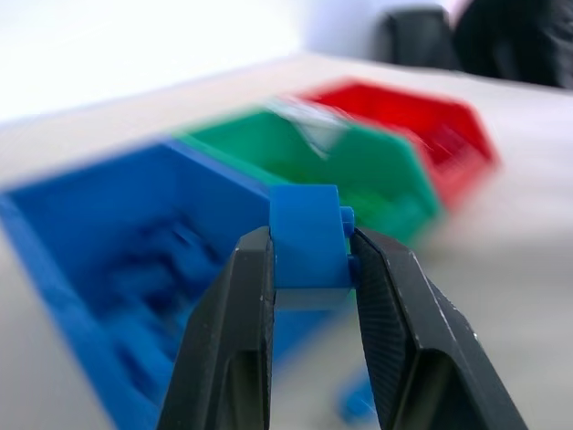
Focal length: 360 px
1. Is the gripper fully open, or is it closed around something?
The gripper is closed around an object.
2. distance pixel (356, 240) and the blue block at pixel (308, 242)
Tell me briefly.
I get 1.3 cm.
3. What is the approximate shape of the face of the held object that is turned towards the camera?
Roughly rectangular
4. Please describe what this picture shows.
The picture shows a dark two-fingered gripper holding a small blue block in front of blurred blue, green and red bins on a pale surface.
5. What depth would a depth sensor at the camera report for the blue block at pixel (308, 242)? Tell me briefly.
I'd estimate 9.2 cm.
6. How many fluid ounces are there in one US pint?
There are 16 US fluid ounces in one US pint.
